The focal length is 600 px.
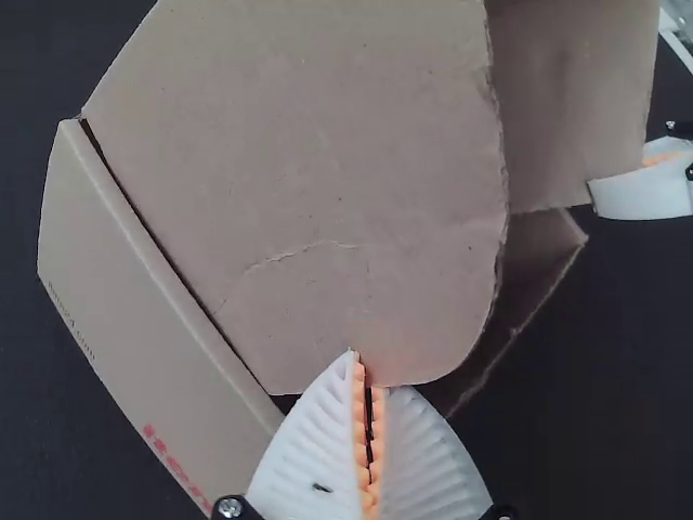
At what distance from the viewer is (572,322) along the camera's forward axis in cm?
34.0

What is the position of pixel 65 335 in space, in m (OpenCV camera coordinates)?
(-0.138, 0.029, 0.233)

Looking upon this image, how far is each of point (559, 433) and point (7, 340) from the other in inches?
11.26

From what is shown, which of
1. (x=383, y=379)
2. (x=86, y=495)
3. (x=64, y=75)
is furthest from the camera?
(x=64, y=75)

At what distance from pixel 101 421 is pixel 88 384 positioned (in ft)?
0.058

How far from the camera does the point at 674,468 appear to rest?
32.2 centimetres

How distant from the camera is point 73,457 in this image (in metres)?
0.212

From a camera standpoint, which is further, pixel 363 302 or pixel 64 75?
pixel 64 75

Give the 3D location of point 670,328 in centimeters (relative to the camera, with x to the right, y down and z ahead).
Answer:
(21.0, 4.1, 37.3)

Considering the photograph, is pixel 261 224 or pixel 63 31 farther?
pixel 63 31

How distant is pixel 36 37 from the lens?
291 mm

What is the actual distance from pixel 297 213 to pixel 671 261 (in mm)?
366

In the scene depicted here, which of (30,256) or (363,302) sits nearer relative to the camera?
(363,302)

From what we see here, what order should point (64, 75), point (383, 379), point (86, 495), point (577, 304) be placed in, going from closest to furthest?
point (383, 379) → point (86, 495) → point (64, 75) → point (577, 304)

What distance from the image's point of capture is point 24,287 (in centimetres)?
23.3

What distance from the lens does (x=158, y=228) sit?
0.165 meters

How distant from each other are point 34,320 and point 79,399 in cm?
4.3

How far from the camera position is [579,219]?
0.382m

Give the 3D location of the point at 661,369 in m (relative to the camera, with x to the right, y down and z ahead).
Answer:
(0.192, 0.066, 0.352)

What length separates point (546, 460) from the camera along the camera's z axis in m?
0.293

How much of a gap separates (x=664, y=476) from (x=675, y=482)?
0.013 metres

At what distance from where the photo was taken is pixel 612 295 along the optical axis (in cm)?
36.3

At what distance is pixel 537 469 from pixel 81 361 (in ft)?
0.759
